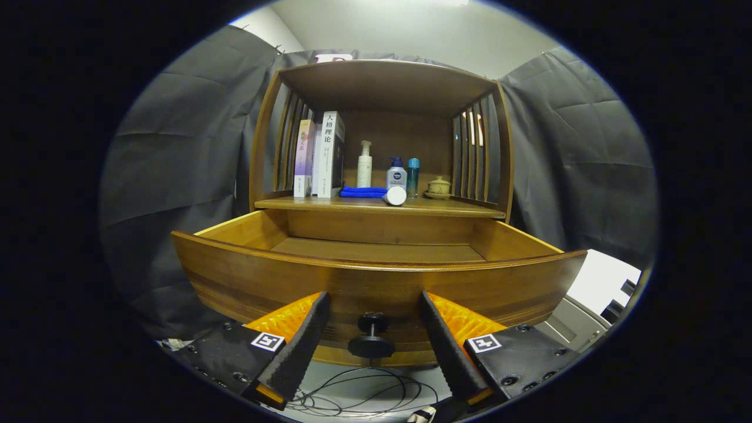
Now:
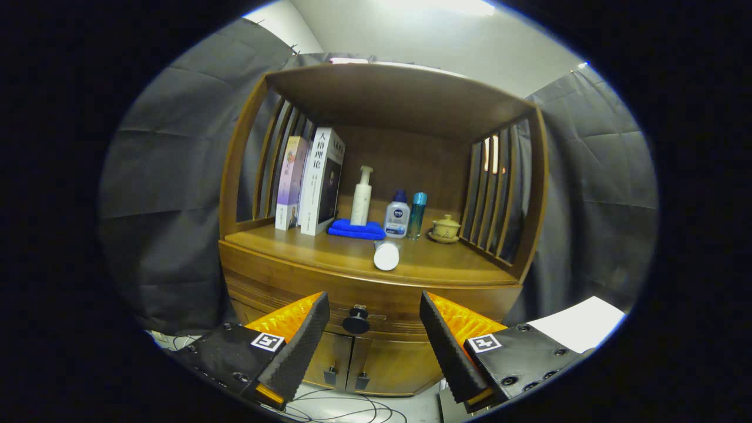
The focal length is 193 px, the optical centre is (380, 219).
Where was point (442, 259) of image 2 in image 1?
[439, 205]
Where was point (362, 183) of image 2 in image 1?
[364, 155]
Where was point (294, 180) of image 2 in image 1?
[308, 155]
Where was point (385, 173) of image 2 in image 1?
[382, 146]
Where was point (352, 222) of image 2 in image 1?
[359, 186]
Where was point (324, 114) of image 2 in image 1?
[325, 102]
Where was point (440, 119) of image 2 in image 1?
[423, 99]
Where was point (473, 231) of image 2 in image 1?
[462, 186]
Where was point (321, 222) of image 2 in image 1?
[333, 187]
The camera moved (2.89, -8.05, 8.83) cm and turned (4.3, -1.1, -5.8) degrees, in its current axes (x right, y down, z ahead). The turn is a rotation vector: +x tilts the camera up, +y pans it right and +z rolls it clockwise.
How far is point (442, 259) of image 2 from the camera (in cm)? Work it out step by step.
Match in image 1: (439, 205)
Lens distortion: too large to triangulate
Estimated depth ≈ 36.1 cm
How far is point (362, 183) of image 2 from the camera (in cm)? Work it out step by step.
Match in image 1: (364, 155)
Lens distortion: too large to triangulate
Estimated depth ≈ 50.1 cm
